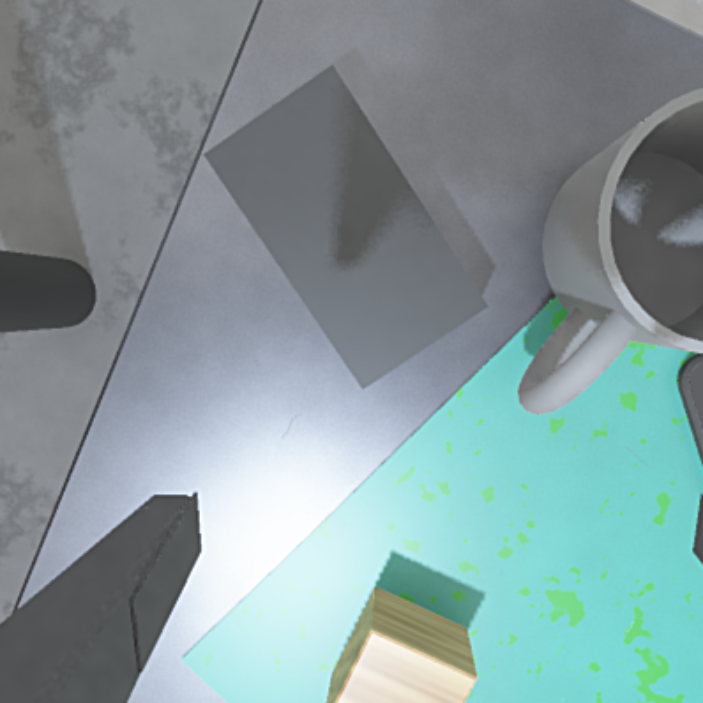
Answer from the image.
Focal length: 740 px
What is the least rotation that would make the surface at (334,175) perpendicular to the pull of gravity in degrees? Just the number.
0
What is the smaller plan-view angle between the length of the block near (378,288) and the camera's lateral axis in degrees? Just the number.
56
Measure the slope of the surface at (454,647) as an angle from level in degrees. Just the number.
90
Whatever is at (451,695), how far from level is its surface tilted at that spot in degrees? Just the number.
0
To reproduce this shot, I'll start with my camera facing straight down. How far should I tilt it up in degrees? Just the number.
5
